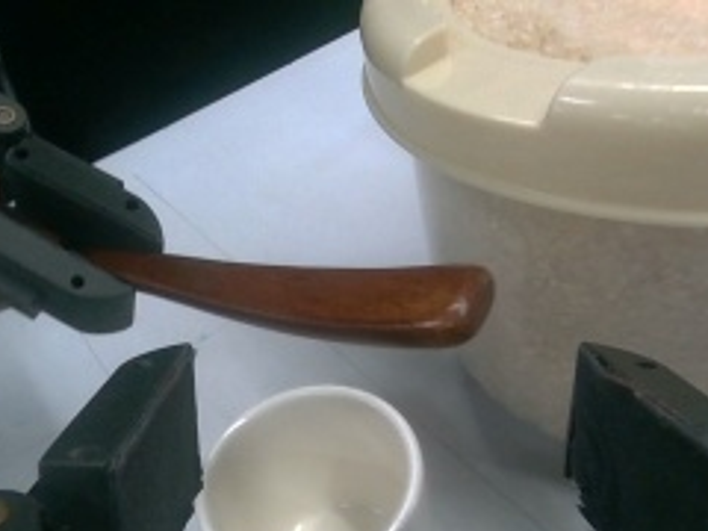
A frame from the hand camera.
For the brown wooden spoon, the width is 1.3 cm.
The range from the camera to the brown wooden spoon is 10.5 cm.
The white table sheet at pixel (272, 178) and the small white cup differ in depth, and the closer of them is the small white cup.
